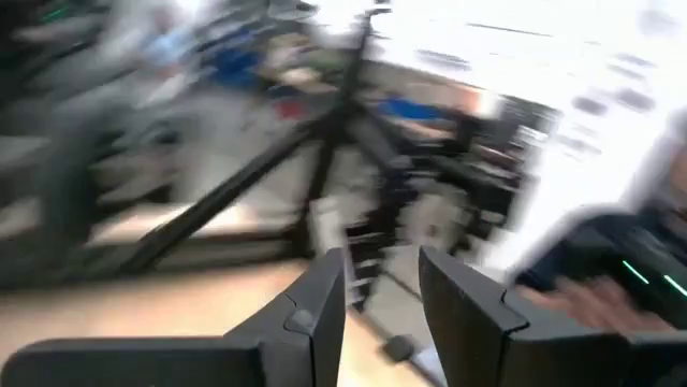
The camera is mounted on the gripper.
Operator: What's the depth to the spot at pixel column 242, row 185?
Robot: 0.402 metres
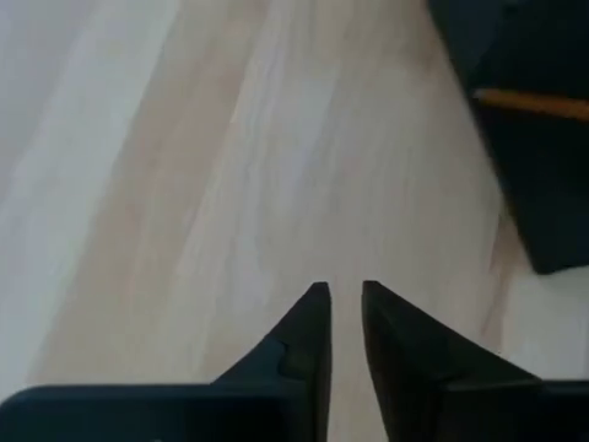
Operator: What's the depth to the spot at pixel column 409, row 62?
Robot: 0.209 metres
